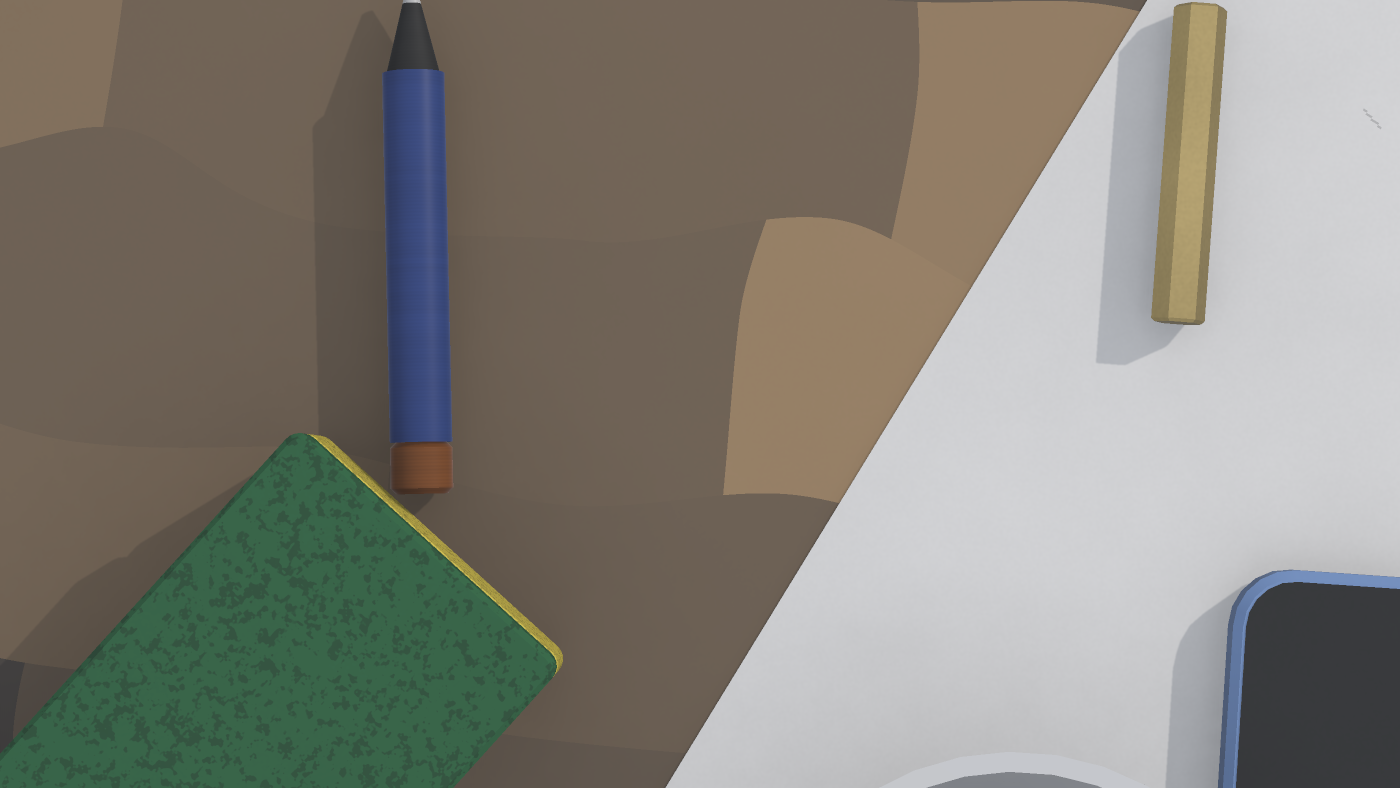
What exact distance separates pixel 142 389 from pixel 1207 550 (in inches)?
7.67

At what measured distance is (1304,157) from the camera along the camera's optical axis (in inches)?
20.30

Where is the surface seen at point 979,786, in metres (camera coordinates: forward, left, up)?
(0.471, -0.046, -0.065)

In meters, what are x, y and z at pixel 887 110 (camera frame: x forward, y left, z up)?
(0.516, -0.034, 0.051)

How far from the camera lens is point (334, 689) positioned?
1.593ft

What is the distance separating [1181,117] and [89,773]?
0.731 feet

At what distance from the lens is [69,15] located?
1.698 ft

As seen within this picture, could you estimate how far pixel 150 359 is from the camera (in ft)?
1.691

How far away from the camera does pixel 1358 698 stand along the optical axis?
0.504 m

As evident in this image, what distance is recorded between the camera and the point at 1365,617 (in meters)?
0.505

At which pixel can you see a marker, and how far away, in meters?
[417, 261], 0.505 meters

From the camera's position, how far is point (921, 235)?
0.516 metres

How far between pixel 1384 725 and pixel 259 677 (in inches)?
7.78

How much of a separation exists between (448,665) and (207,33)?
0.411ft

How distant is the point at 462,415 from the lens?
0.515m
